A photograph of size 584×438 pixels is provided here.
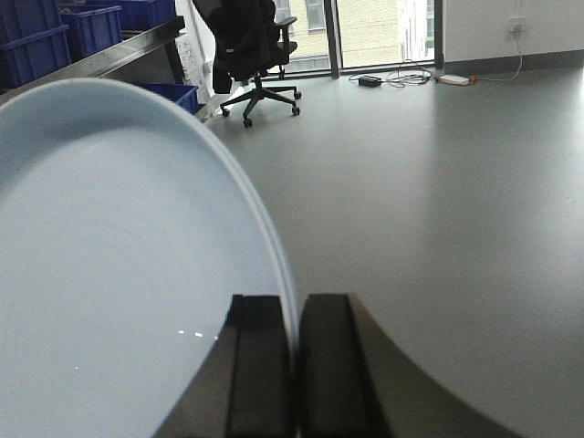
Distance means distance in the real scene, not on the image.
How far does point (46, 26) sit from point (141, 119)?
1.917 m

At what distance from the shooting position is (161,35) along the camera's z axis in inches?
102.73

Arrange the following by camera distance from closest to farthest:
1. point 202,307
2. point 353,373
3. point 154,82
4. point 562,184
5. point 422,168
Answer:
point 353,373, point 202,307, point 562,184, point 422,168, point 154,82

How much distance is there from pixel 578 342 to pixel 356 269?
0.706m

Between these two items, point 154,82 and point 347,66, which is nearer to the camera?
point 154,82

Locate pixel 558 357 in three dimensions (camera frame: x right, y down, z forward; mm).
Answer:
(721, 412, 1214)

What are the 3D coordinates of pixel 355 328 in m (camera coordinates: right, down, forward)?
(0.014, 0.027, 0.099)

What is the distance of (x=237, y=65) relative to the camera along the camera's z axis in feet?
10.332

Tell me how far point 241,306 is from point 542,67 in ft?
12.415

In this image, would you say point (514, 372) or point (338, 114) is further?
point (338, 114)

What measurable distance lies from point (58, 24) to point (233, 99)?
1793mm

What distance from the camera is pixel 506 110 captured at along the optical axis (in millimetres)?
2713

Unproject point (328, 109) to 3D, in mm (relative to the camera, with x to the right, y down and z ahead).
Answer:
(285, -692, 3286)

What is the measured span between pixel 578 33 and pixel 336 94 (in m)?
1.713

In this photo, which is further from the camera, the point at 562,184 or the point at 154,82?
the point at 154,82

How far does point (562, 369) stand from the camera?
1.183 metres

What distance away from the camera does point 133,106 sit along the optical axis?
0.163 meters

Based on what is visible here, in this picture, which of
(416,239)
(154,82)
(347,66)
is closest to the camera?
(416,239)

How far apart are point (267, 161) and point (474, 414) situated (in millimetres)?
2594

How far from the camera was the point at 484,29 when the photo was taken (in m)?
3.281

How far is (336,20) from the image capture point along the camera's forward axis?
3.792m

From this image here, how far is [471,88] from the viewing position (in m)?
3.167

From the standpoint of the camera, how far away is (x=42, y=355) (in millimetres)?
184
